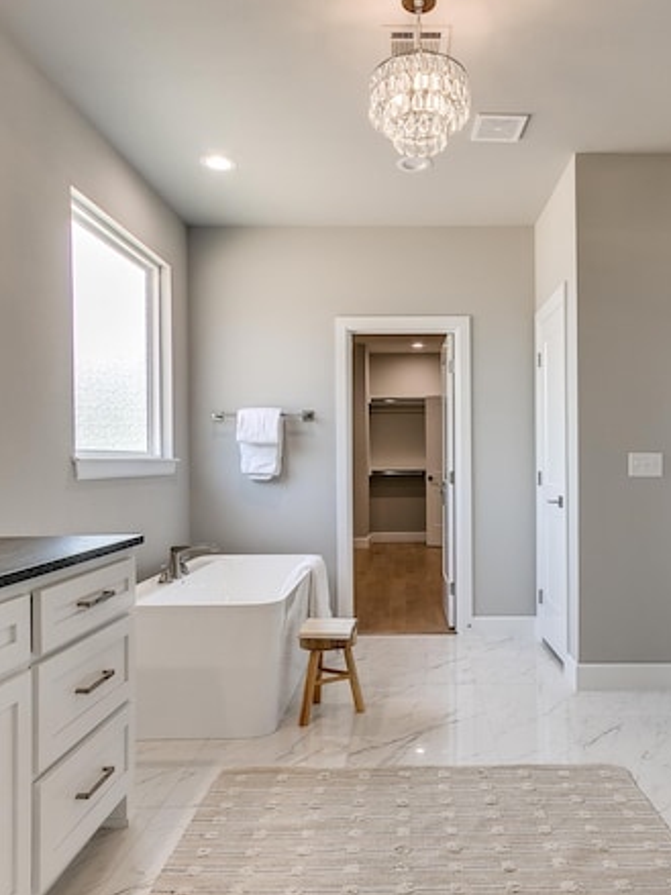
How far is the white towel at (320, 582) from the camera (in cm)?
361.7
